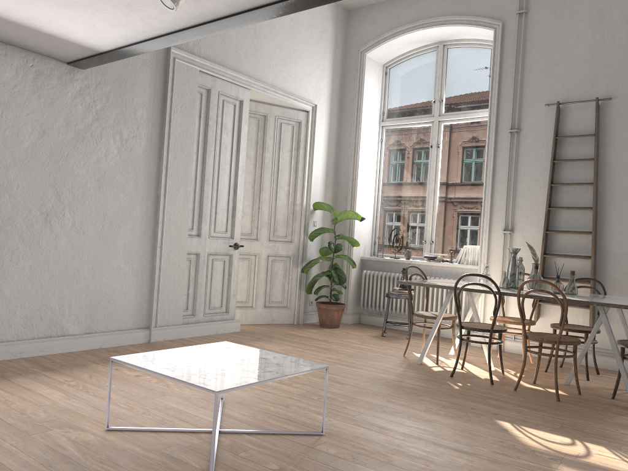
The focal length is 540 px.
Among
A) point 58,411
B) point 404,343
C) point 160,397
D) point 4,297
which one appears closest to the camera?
point 58,411

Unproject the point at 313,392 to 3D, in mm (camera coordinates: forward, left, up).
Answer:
(3942, 7, -1106)

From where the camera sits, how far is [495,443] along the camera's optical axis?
314 cm

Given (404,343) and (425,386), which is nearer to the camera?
(425,386)

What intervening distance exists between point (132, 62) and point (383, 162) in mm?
3927

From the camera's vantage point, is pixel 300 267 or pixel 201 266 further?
pixel 300 267

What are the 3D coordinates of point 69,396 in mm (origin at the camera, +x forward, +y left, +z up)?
(3475, 1562, -999)

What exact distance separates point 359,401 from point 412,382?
2.65 feet

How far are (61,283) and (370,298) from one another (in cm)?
405

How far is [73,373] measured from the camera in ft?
13.2

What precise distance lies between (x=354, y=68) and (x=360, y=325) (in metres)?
3.58

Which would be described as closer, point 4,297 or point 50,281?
point 4,297

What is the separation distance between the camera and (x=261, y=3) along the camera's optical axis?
3.18 metres

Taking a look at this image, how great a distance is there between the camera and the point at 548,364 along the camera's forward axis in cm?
519

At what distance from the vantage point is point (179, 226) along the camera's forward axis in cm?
561

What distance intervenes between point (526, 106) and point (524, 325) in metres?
2.91

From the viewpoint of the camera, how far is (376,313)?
7553 mm

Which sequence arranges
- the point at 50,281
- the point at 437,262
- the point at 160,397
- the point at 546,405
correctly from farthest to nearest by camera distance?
the point at 437,262 → the point at 50,281 → the point at 546,405 → the point at 160,397

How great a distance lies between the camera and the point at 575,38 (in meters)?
5.88

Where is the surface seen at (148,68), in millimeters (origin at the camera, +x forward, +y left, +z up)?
(5225, 1588, 1645)

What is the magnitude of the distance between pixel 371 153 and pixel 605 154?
3077 millimetres

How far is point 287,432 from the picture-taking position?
3057 millimetres

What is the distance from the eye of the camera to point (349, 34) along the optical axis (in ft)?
25.3
